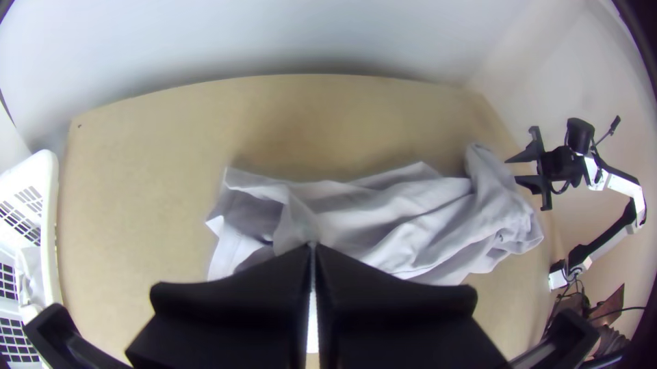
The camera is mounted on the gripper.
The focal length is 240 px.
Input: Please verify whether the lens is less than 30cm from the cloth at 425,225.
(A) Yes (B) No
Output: A
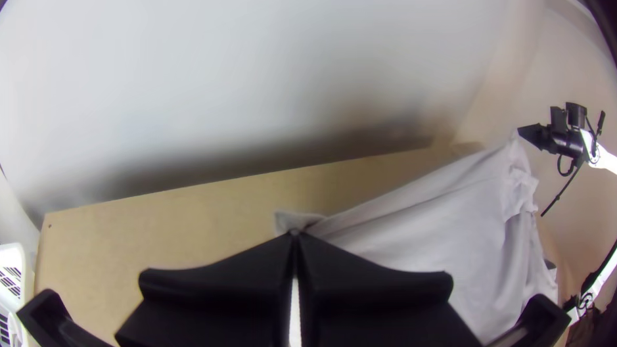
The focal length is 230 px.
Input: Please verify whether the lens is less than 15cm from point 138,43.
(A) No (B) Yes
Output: A
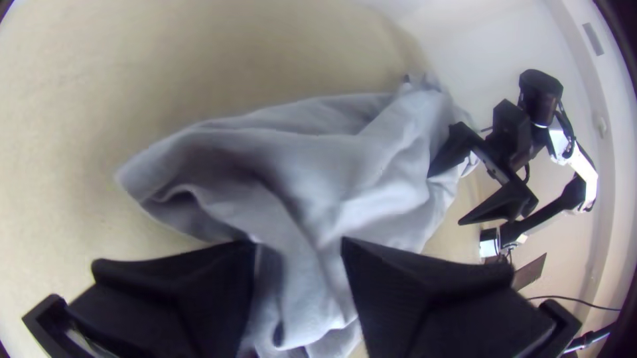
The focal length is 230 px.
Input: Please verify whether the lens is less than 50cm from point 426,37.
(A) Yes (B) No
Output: B
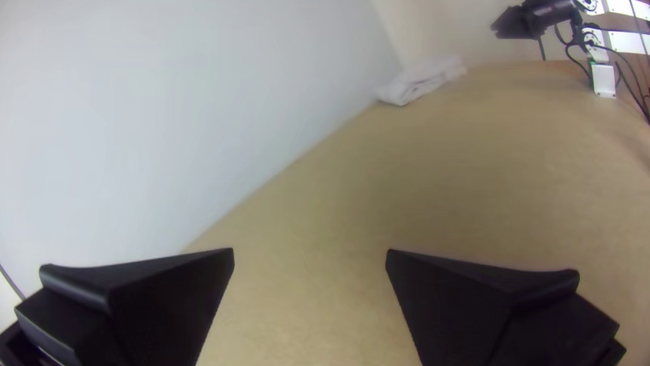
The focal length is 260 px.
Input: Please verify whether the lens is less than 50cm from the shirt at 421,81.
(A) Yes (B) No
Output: B
